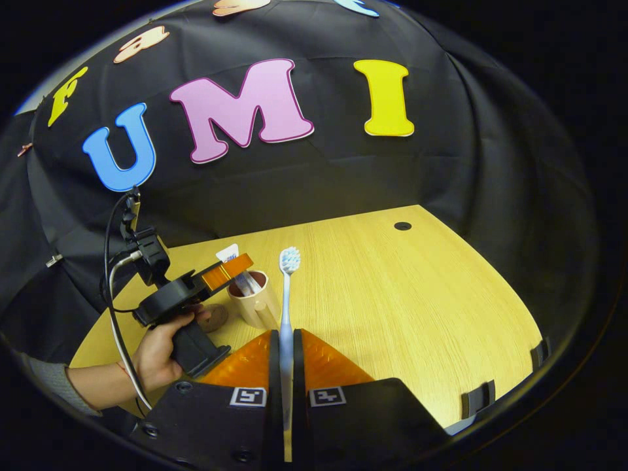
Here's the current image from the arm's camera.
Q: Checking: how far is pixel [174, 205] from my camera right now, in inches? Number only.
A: 23.1
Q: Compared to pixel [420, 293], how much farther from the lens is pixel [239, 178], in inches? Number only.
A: 8.5
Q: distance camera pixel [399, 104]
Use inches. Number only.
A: 18.4
